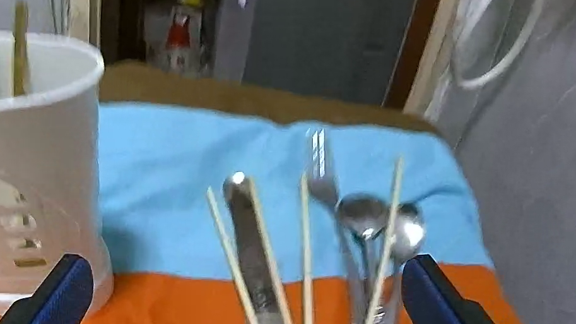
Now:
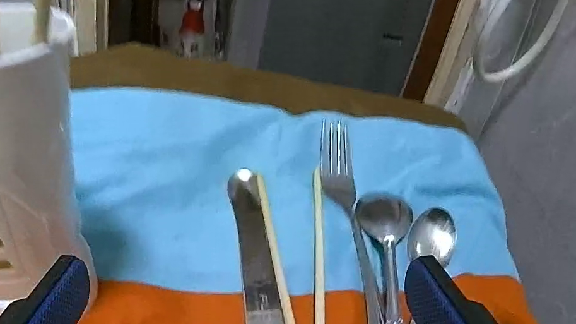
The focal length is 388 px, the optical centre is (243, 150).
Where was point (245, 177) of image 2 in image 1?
[239, 180]
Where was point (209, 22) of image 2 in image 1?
[194, 36]
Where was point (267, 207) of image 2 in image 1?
[259, 206]
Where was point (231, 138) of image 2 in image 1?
[225, 146]
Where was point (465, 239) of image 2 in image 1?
[437, 231]
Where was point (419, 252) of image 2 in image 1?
[393, 243]
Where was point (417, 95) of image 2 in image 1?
[397, 103]
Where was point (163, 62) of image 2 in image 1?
[160, 80]
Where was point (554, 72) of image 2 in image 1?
[530, 76]
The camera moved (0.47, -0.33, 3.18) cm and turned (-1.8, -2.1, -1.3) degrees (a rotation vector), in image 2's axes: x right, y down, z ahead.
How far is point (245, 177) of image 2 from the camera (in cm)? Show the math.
In image 1: (239, 180)
Lens distortion: small
With the camera's turn undone = (239, 180) rotated by (1.8, 2.1, 1.3) degrees = (253, 168)
Parallax in y = 168 − 177 = -9 px, too small to triangulate
Depth ≈ 25.0 cm
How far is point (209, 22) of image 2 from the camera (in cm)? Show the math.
In image 1: (194, 36)
Lens distortion: small
With the camera's turn undone = (194, 36) rotated by (1.8, 2.1, 1.3) degrees = (211, 22)
Parallax in x = 211 − 209 = 2 px, too small to triangulate
Depth ≈ 154.9 cm
